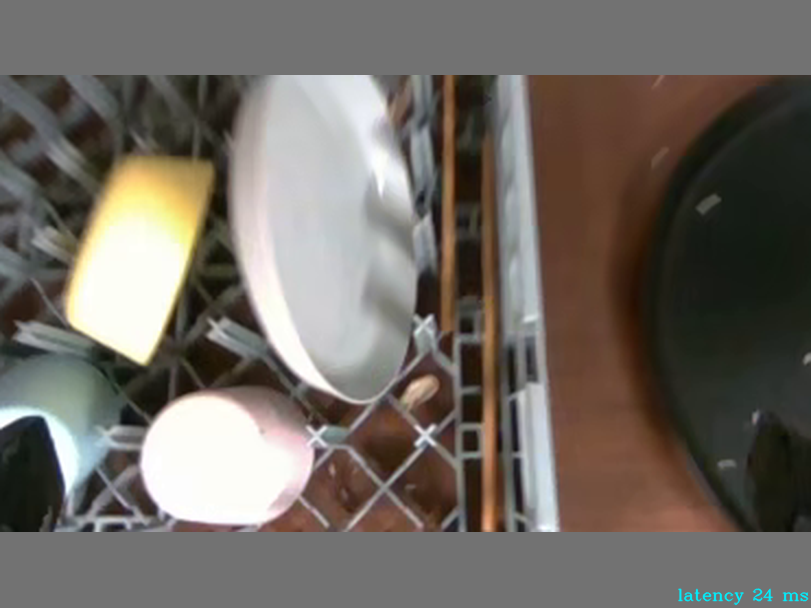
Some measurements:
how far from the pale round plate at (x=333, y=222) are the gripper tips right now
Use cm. 29.4 cm from the fingertips.
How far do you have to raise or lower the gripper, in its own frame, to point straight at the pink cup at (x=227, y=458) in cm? Move 18.2 cm down.
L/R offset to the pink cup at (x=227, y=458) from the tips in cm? Probably 8.4 cm left.
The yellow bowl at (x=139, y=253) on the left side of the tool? Yep.
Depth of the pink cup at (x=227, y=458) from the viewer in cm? I'd say 33.1 cm.
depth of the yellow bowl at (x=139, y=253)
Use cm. 37.0 cm.
